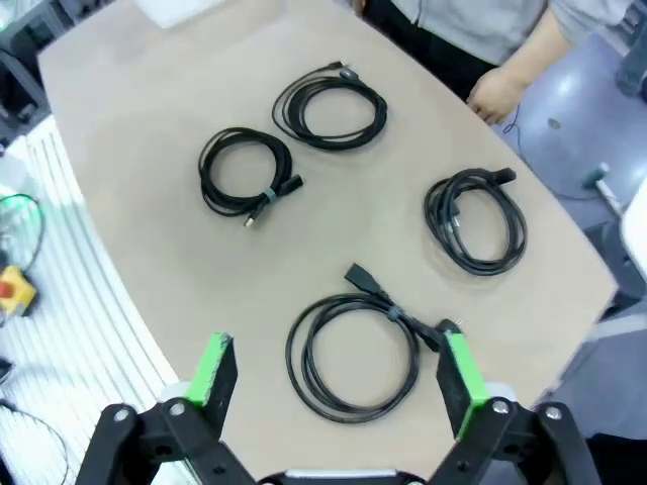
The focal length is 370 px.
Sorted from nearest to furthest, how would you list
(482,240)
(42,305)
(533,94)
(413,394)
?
(413,394), (482,240), (42,305), (533,94)

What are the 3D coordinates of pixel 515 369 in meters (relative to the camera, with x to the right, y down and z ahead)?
(0.257, 0.159, 0.429)

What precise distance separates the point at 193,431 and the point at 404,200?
456 mm

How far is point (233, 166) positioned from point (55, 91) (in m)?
0.489

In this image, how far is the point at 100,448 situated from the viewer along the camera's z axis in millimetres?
71

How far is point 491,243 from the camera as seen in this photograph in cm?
48.1

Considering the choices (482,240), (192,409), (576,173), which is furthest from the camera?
(576,173)

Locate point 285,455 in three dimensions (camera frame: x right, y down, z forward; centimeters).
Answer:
(-4.7, 24.8, 39.7)

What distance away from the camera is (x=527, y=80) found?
0.507m

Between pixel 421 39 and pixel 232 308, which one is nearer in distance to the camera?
pixel 232 308

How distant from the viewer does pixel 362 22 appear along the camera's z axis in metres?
0.608

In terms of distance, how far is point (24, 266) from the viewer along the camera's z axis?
60.8cm

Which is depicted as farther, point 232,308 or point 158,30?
point 158,30

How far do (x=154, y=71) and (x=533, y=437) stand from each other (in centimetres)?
72.7

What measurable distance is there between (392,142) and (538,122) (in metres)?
1.606

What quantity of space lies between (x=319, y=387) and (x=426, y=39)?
0.668 meters

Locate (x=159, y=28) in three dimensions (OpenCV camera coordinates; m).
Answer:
(-0.343, -0.463, 0.609)

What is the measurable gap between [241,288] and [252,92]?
0.320 m

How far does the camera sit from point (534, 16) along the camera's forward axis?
1.455ft

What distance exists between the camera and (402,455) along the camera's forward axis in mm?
397

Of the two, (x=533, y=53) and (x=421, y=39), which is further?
(x=421, y=39)

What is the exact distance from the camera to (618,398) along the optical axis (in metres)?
1.173

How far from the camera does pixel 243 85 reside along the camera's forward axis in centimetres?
55.6
